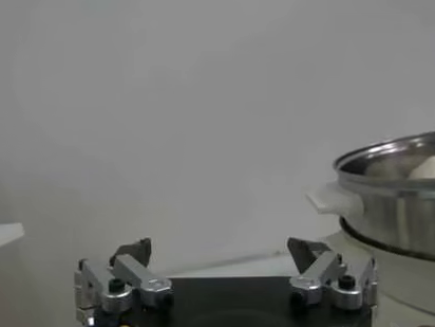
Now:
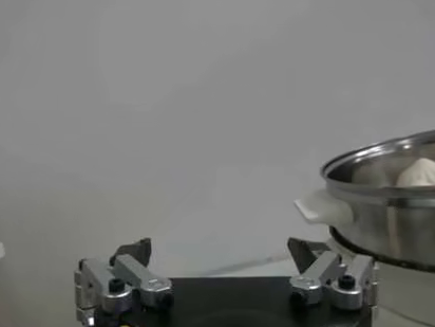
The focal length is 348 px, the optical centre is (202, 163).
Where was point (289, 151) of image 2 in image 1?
[302, 147]
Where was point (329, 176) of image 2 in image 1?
[342, 168]
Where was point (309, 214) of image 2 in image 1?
[321, 204]
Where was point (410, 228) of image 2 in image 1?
[419, 219]
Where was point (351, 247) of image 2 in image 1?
[359, 237]
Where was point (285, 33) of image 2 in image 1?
[302, 30]
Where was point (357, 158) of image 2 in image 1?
[370, 154]
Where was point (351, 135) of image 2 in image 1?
[363, 134]
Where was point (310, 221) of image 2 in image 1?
[321, 211]
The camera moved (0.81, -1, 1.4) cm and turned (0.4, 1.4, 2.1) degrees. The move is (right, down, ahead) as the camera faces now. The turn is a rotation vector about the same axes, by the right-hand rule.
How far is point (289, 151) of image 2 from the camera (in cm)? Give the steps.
In image 1: (302, 147)
Lens distortion: small
Corrected for the turn = (302, 147) rotated by (-0.4, -1.4, -2.1) degrees = (292, 146)
Parallax in y = 146 − 151 = -5 px, too small to triangulate
Depth by eye ≈ 68.7 cm
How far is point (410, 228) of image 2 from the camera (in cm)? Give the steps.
In image 1: (419, 219)
Lens distortion: small
Corrected for the turn = (419, 219) rotated by (-0.4, -1.4, -2.1) degrees = (409, 213)
Parallax in y = 213 − 228 = -15 px
Pixels from centre = 213 − 163 = 50 px
Depth = (focal length × move down − pixels from centre × move ahead) / parallax = (348 × (-1) − 50 × 1.4) / (-15) = (-348 − 70) / (-15) = -418 / (-15) = 27.9 cm
